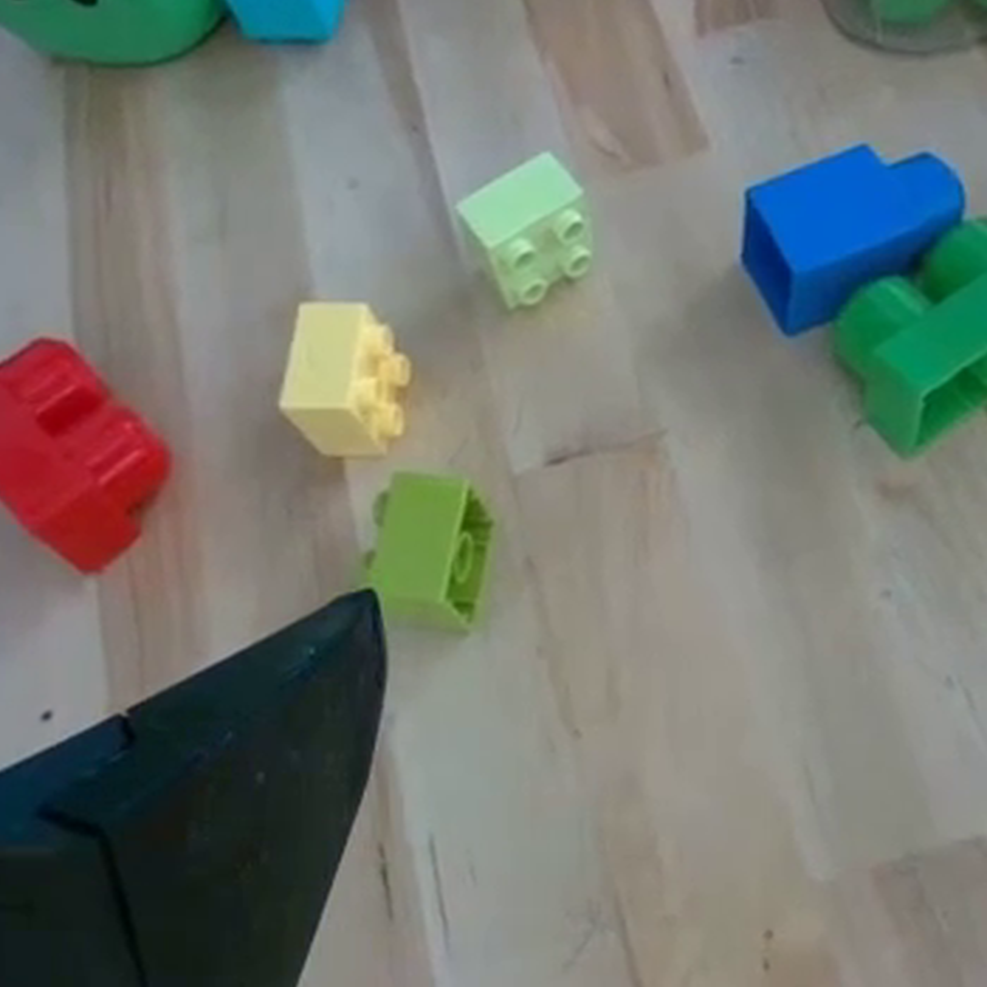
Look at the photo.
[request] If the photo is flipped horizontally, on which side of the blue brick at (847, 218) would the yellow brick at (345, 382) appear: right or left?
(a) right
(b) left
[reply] (a)
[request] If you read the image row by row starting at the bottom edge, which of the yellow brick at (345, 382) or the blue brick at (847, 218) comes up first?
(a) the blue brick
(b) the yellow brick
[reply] (b)
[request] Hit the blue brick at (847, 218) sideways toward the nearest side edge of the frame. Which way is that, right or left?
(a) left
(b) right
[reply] (b)
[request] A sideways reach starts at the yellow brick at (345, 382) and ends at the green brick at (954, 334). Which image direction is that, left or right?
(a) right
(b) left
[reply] (a)
